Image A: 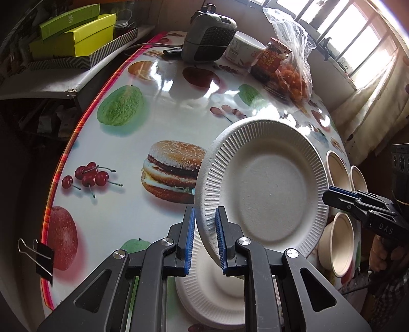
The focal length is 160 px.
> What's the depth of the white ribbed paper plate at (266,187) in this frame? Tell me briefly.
About 15.1 cm from the camera.
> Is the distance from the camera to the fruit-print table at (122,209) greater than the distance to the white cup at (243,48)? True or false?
False.
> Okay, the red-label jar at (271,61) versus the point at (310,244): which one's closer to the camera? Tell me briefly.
Should be the point at (310,244).
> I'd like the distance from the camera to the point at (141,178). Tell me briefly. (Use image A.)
Approximately 17.5 cm.
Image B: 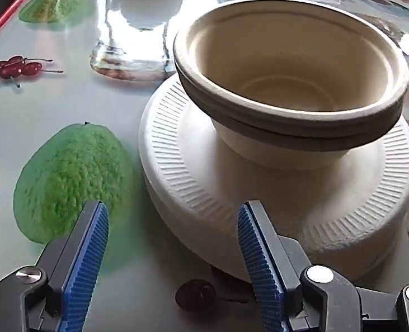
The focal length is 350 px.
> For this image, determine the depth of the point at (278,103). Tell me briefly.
Depth: 21.3 cm.
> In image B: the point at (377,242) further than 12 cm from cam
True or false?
True.
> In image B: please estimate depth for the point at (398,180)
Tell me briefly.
Around 17.5 cm.
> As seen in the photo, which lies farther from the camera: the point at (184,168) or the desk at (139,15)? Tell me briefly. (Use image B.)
The desk at (139,15), I'd say.
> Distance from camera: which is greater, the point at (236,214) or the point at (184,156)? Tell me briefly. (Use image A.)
Farther: the point at (184,156)
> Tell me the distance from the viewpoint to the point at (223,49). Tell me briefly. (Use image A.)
Around 28.7 cm.
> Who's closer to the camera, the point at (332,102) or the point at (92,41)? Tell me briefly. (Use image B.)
The point at (332,102) is closer.
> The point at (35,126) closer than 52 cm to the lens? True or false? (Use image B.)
True.
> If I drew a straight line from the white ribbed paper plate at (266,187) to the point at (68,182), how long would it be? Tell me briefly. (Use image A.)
I'd say 23.0 cm.
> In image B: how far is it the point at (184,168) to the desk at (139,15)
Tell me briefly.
They're about 21.1 cm apart.
